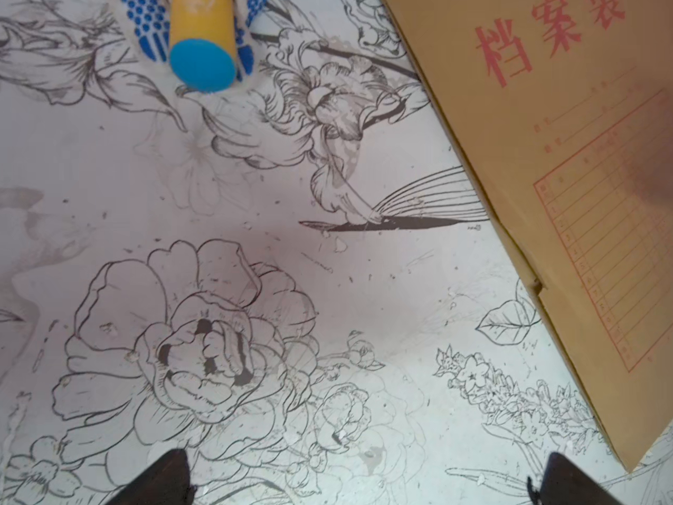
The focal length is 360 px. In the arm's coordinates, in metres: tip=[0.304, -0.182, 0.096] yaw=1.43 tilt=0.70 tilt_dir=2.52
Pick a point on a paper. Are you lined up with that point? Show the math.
Paper: pixel (634, 91)
Going straight down, the gripper lands at: (302, 405)
Gap right in the picture ~ 0.252 m
Gap up in the picture ~ 0.204 m
Picture right, in the arm's axes = (cos(yaw), sin(yaw)) = (cos(1.43), sin(1.43)) = (0.140, 0.990)
Picture up, in the arm's axes = (-sin(yaw), cos(yaw)) = (-0.990, 0.140)
Move = gap right * picture right + gap up * picture up = 0.252 * (0.140, 0.990) + 0.204 * (-0.990, 0.140) = (-0.167, 0.278) m
New position = tip + move = (0.304, -0.182) + (-0.167, 0.278) = (0.137, 0.096) m
Distance to move = sqrt((-0.167)**2 + 0.278**2) = 0.324 m
Lined up (within 0.02 m)? 0.324 >= 0.02, so no
